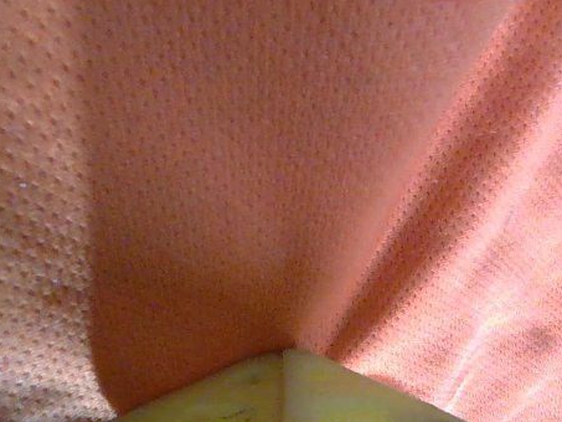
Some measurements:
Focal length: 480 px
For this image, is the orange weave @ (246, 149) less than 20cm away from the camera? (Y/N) Y.
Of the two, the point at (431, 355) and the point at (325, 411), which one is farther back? The point at (431, 355).
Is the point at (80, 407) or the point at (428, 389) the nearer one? The point at (80, 407).
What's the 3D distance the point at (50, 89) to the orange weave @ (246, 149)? About 2.8cm.
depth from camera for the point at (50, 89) About 6.1cm.
